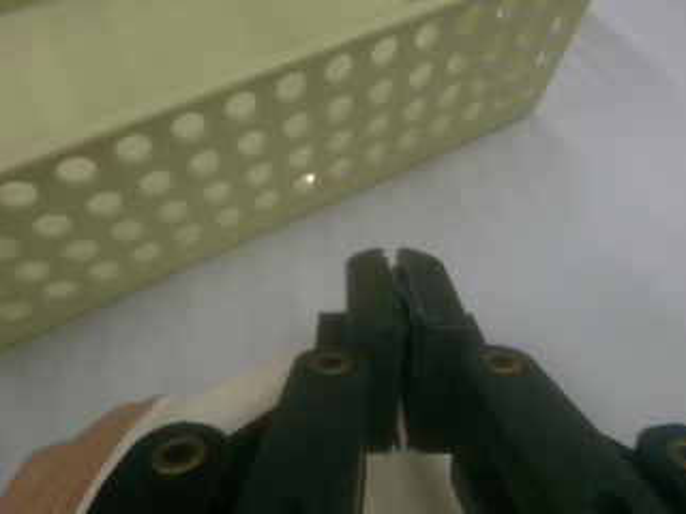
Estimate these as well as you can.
From the camera's point of view, is the spot at pixel x=567, y=76 or the spot at pixel x=344, y=163 farther away? The spot at pixel x=567, y=76
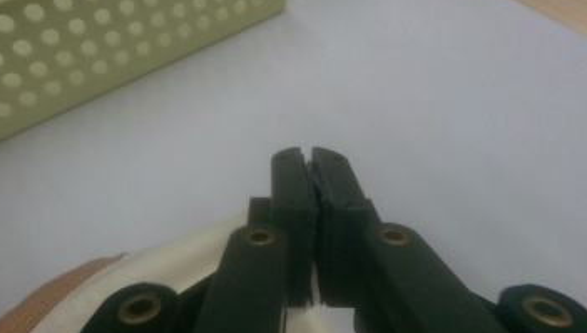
From the camera's point of view, is the spot at pixel x=158, y=126 or the spot at pixel x=42, y=258 farther away? The spot at pixel x=158, y=126
